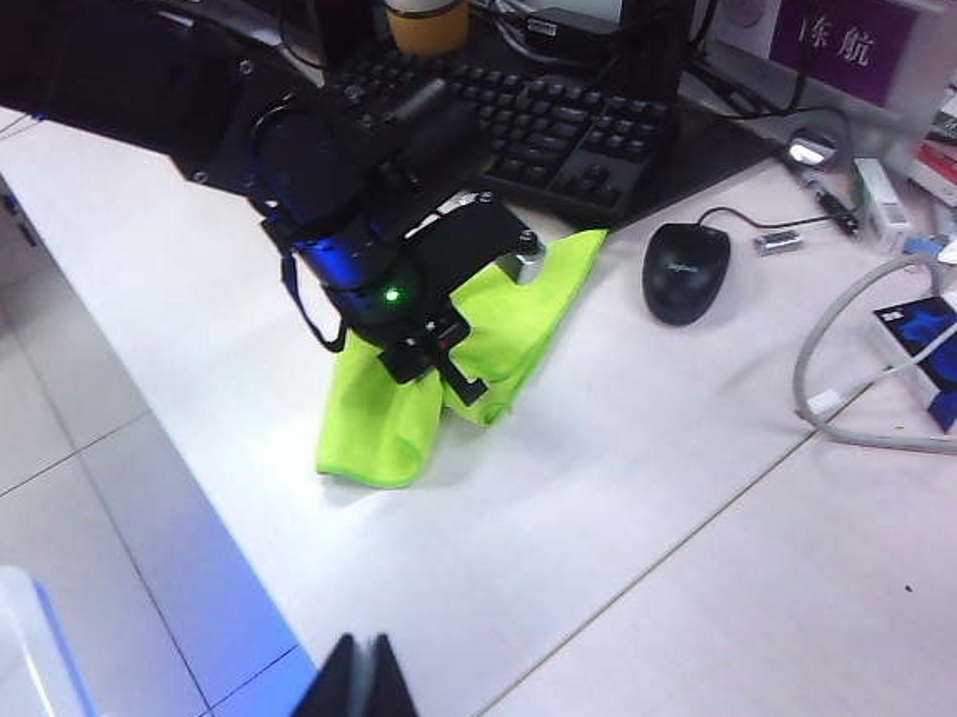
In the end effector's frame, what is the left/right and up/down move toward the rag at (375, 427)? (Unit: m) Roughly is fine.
0.04 m to the left / 0.23 m down
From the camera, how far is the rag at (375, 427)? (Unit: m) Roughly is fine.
Around 0.51 m
